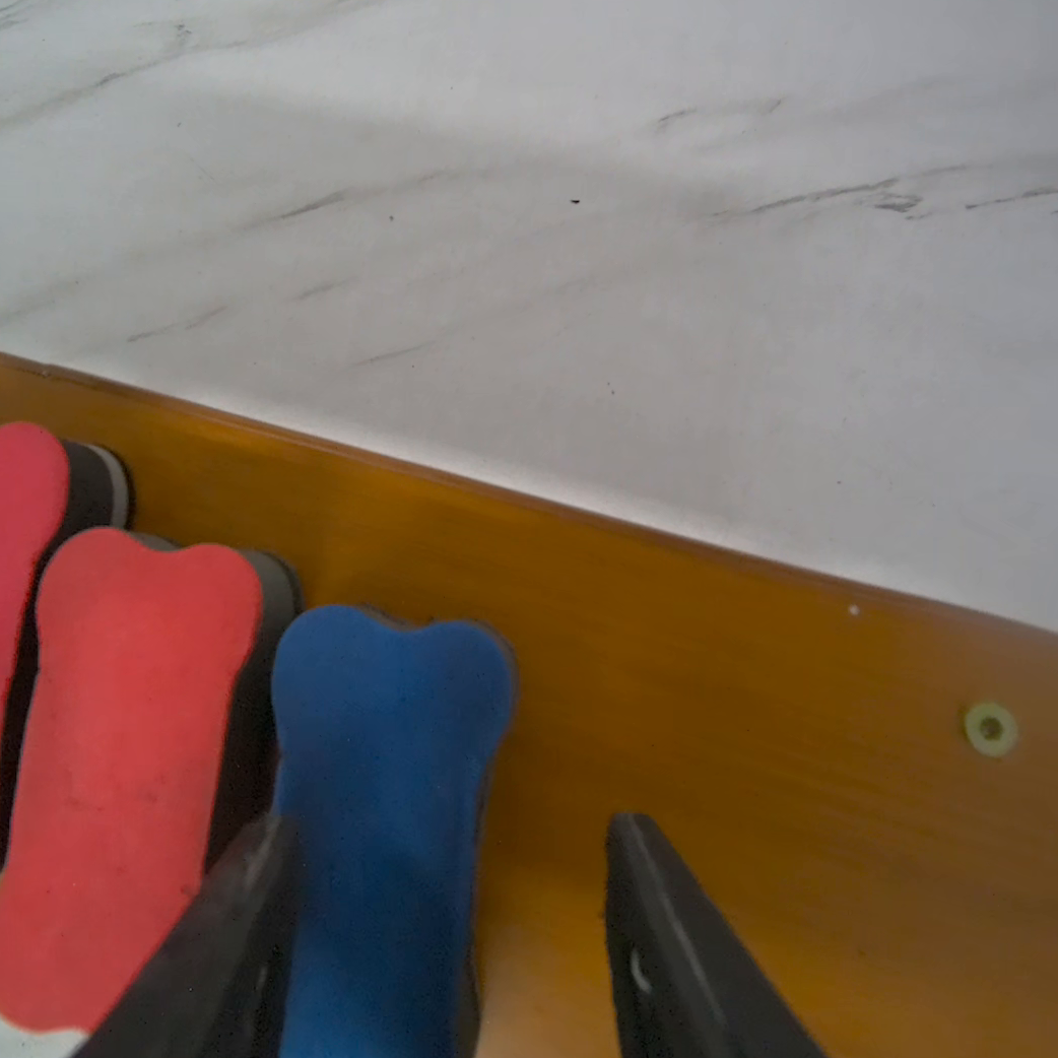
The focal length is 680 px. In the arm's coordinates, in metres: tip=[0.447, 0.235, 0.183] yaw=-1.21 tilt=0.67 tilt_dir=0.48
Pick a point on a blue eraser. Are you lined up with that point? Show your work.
Blue eraser: pixel (388, 730)
Where the gripper would land, going straight down: (456, 854)
Offset right in the picture ≈ -0.009 m
Offset up in the picture ≈ 0.015 m
Picture right, in the arm's axes = (cos(yaw), sin(yaw)) = (cos(-1.21), sin(-1.21)) = (0.353, -0.936)
Picture up, in the arm's axes = (-sin(yaw), cos(yaw)) = (0.936, 0.353)
Move = offset right × picture right + offset up × picture up = -0.009 × (0.353, -0.936) + 0.015 × (0.936, 0.353) = (0.011, 0.014) m
Target = tip + move = (0.447, 0.235) + (0.011, 0.014) = (0.458, 0.249) m
Distance to move = √(0.011² + 0.014²) = 0.018 m
Lined up (within 0.02 m)? 0.018 < 0.02, so yes
